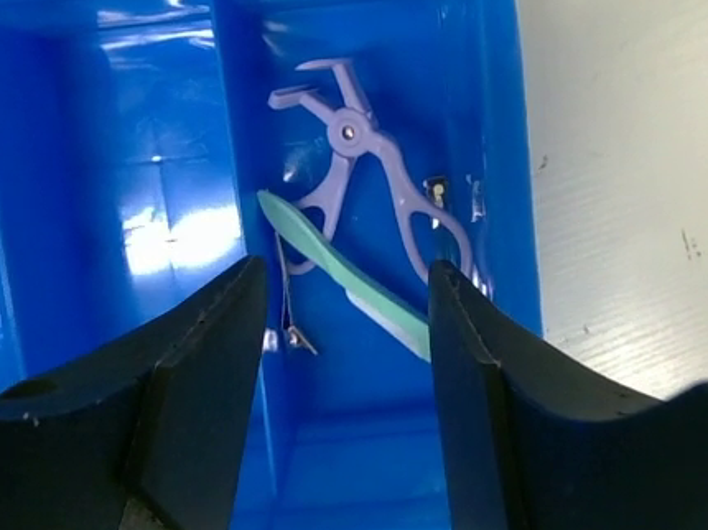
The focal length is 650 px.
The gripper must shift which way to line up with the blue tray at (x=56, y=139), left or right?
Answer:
Left!
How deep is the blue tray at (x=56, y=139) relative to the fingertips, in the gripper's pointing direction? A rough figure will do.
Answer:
Around 4 in forward.
